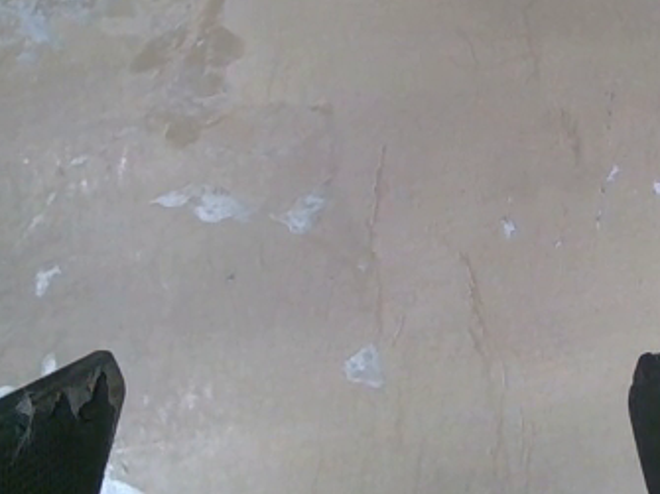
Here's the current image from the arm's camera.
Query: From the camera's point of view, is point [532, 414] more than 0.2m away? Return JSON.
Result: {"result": true}
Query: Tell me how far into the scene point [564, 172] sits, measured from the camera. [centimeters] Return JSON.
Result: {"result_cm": 36}
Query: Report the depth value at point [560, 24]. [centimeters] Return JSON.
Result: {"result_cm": 38}
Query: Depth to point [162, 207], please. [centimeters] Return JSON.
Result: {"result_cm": 36}
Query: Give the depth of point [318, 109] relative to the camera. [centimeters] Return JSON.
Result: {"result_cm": 37}
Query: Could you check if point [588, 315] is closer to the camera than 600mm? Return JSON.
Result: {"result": true}
